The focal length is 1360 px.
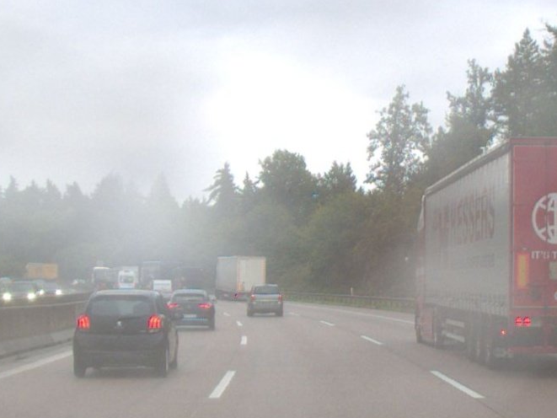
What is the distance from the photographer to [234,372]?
25093 mm

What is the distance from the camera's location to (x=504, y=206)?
22.3 meters

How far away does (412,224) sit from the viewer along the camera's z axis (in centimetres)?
2242

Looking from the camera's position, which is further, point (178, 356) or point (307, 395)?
point (178, 356)

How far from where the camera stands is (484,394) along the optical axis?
19471 millimetres

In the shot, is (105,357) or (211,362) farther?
(211,362)

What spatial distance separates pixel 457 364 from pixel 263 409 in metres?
5.87

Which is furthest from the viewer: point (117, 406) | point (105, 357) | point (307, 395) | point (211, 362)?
point (211, 362)

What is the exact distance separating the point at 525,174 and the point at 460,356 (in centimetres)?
306

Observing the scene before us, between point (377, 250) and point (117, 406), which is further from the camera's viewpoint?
point (377, 250)

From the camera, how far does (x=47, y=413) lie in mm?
17001

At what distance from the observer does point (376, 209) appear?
22.5 meters

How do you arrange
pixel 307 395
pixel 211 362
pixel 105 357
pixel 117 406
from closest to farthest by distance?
pixel 117 406
pixel 307 395
pixel 105 357
pixel 211 362

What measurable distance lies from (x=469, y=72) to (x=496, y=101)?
63 cm

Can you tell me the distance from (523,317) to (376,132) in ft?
12.4

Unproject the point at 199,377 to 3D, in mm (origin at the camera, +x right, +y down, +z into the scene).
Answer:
(-1381, 2793, 23709)

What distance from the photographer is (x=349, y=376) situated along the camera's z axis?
22.2 m

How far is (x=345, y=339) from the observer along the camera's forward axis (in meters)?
22.3

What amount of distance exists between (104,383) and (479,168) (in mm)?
6985

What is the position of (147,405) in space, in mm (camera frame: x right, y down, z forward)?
(-1709, 2453, 17804)

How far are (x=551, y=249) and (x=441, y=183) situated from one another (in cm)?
209

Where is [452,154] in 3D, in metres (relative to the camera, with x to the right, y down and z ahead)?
(2.85, -0.85, 22.30)

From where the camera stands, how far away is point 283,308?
68.6 m
